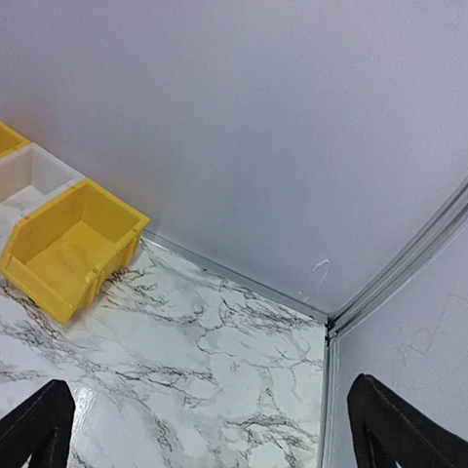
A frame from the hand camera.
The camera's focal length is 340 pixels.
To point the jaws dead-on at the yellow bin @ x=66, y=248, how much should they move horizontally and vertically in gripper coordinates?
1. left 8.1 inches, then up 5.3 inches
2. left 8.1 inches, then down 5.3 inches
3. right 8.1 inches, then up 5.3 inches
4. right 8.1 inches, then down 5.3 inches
2
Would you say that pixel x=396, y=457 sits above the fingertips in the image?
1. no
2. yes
1
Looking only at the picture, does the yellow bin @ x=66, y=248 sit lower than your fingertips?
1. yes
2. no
2
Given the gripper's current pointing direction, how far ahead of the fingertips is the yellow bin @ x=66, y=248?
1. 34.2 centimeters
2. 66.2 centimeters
1
